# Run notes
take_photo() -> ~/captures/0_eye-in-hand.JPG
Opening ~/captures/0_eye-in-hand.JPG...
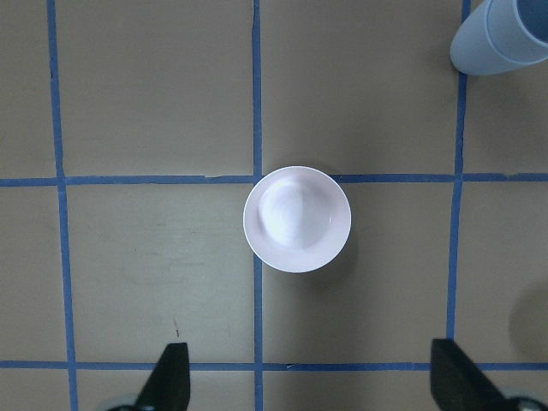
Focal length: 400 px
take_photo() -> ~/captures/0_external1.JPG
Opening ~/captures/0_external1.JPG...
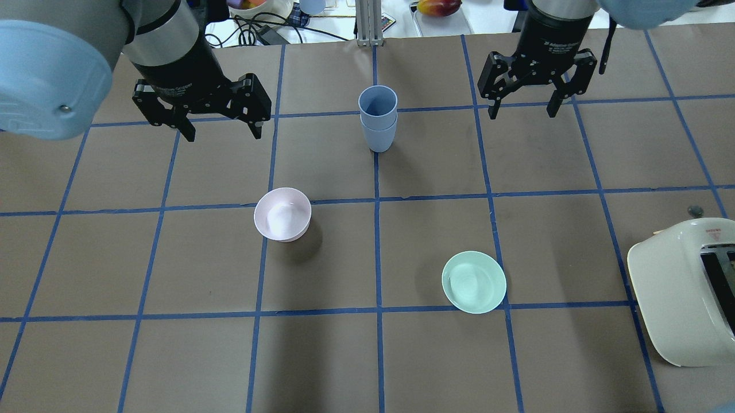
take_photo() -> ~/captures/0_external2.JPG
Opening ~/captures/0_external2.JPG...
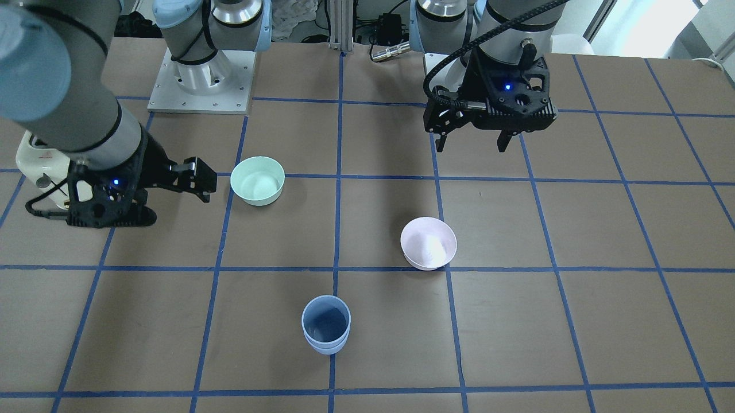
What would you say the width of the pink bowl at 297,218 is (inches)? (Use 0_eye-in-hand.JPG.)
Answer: 4.7
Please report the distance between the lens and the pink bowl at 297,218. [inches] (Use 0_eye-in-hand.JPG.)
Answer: 18.7
